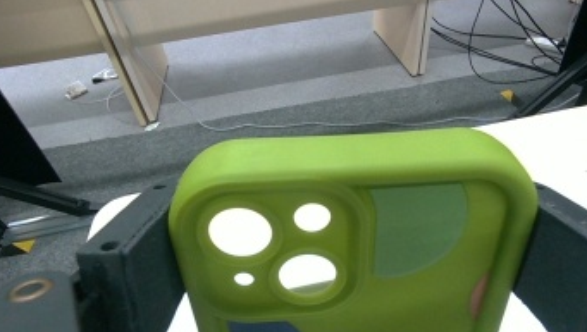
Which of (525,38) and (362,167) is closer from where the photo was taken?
(362,167)

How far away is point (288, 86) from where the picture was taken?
1.777 meters

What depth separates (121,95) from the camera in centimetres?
178.3

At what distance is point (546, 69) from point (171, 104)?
1.706 metres

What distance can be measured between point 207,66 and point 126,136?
65.2 centimetres

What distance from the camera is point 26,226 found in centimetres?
119.5

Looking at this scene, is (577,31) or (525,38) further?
(525,38)

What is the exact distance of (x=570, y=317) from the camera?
6.9cm

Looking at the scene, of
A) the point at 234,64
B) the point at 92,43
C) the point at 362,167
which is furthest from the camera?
the point at 234,64

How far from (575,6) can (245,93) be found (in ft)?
6.397

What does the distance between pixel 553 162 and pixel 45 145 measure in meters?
1.751

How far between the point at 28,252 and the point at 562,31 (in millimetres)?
2446

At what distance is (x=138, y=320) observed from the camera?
0.068 metres

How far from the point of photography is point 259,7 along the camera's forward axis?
1.444 meters

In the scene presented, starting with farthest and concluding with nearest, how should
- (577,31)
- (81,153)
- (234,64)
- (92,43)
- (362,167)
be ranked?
1. (234,64)
2. (81,153)
3. (92,43)
4. (577,31)
5. (362,167)

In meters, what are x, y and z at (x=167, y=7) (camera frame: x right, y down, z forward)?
(-0.449, -0.569, 1.363)

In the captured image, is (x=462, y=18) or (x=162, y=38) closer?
(x=162, y=38)

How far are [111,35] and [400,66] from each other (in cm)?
125.8

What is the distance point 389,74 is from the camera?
175.7cm

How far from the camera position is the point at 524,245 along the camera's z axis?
0.078m

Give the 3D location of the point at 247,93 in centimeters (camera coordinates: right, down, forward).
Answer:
(-21.3, -33.6, 175.3)

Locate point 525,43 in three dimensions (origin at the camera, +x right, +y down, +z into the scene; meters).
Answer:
(1.165, -0.613, 1.807)

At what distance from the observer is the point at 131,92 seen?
147.3cm
